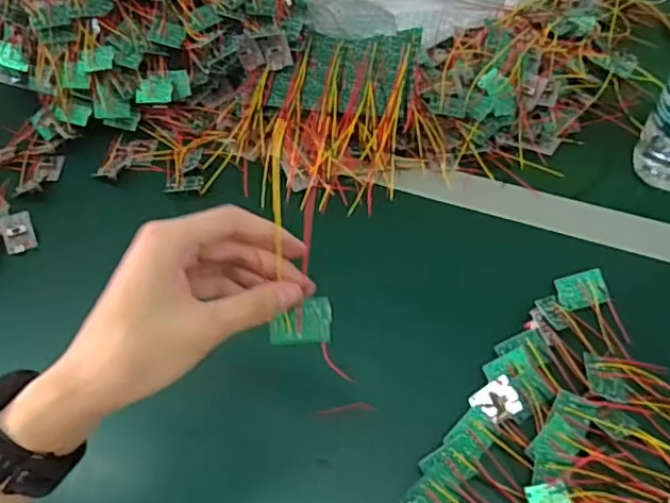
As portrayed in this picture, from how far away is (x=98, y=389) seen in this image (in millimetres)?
309

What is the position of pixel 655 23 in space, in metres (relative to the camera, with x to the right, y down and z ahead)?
(0.381, -0.274, 0.756)

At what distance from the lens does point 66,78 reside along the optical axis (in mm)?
603

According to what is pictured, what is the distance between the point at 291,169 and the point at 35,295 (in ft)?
0.866

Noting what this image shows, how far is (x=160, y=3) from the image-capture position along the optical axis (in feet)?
1.994

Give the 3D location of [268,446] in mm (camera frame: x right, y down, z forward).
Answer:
(-56, 157, 526)

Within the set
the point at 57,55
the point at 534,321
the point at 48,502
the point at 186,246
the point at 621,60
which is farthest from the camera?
the point at 621,60

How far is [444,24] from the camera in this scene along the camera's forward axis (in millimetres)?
726

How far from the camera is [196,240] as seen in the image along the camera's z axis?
34.1 centimetres

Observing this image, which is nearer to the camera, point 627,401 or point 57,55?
point 627,401

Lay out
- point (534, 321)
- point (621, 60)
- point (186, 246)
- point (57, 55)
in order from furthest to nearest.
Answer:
point (621, 60) → point (57, 55) → point (534, 321) → point (186, 246)

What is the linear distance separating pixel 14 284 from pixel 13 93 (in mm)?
288

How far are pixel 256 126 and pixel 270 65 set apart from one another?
6.9cm

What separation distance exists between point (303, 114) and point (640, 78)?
1.242 ft

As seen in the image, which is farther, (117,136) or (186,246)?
(117,136)

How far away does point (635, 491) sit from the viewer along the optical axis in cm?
44.0

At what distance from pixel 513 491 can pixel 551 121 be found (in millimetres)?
370

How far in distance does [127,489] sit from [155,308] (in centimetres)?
22.1

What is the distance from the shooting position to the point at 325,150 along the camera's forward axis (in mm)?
594

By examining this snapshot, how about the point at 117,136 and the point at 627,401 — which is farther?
the point at 117,136

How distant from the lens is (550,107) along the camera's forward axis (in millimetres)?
649

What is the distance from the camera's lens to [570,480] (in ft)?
1.433

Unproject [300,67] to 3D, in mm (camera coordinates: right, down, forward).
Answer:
(-37, -190, 630)
